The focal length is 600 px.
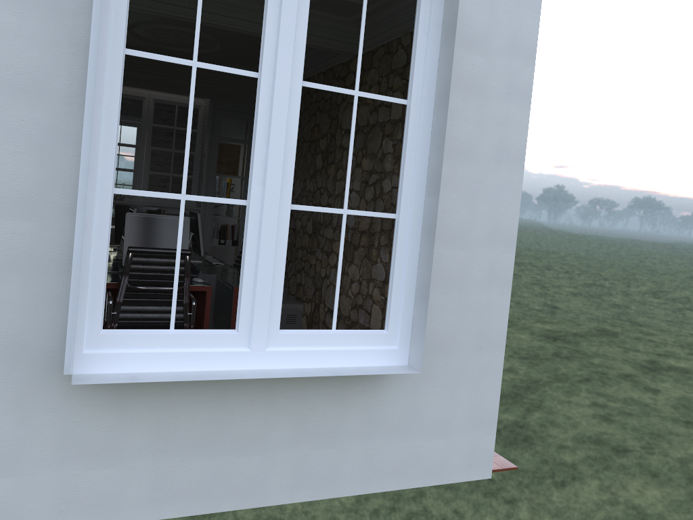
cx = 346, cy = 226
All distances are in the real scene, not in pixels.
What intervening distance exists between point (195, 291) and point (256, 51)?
2956mm

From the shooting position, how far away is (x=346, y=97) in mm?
5550

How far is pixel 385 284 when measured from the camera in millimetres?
4621

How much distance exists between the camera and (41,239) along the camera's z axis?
2.36 meters

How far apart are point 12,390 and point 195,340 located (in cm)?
72

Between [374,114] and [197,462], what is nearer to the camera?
[197,462]

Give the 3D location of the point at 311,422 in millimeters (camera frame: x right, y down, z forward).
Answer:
(-168, 948, 2893)

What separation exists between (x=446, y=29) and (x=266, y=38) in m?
0.87

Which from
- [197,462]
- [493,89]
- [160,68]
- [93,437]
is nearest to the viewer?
[93,437]

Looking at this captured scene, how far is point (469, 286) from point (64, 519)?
7.07ft

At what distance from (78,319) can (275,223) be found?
2.84 feet

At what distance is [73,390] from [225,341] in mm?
634

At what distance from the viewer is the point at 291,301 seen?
6.23m

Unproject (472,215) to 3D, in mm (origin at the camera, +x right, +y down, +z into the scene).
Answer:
(671, -58, 3188)

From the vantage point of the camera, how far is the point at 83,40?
2.37 m

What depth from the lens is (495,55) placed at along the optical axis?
3173 millimetres

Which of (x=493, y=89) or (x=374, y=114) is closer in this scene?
(x=493, y=89)

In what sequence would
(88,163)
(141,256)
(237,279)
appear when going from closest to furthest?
1. (88,163)
2. (141,256)
3. (237,279)

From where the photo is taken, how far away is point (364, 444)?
9.91ft

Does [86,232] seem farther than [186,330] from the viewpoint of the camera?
No

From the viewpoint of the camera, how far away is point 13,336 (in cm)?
235

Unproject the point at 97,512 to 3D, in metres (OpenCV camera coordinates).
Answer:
(-1.05, 1.20, 2.52)

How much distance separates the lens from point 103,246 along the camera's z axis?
2340mm
